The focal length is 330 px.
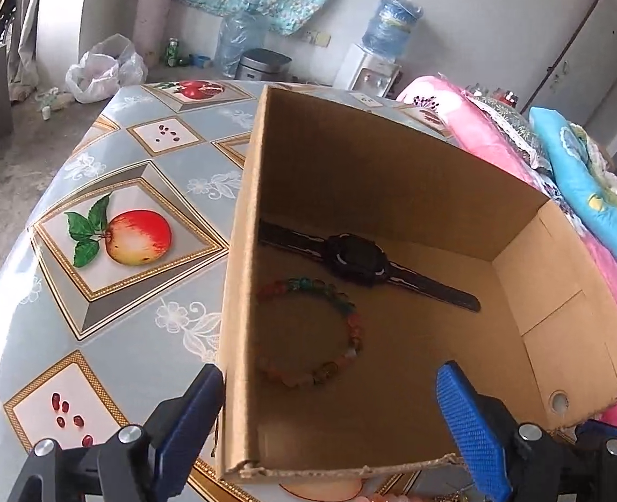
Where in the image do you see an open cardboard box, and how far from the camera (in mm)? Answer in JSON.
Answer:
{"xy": [384, 172], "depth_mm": 261}

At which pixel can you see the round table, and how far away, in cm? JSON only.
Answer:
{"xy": [62, 328], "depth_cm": 16.3}

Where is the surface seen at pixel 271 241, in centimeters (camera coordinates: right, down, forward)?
(-3.0, -0.8, 26.0)

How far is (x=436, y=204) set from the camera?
0.284m

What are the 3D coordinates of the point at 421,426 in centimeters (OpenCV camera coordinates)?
(7.8, 12.2, 19.7)

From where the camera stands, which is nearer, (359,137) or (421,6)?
(359,137)

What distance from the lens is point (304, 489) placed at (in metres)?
0.152

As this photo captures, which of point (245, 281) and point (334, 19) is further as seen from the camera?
point (334, 19)

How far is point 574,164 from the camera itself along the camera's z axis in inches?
24.02

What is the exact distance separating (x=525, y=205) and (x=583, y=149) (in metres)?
0.772

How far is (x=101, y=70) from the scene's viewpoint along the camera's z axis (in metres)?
1.123

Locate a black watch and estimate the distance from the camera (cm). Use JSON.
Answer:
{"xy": [357, 258], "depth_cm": 26.6}

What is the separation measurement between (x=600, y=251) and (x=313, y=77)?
193.2 cm

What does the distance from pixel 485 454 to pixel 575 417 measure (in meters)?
0.259

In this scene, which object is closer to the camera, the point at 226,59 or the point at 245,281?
the point at 245,281

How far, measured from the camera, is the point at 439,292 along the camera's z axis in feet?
0.928

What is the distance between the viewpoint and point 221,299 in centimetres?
22.1

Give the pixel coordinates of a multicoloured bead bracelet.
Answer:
[350, 316]

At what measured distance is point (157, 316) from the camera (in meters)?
0.196

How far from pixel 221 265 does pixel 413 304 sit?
0.160m

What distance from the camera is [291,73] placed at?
6.286ft
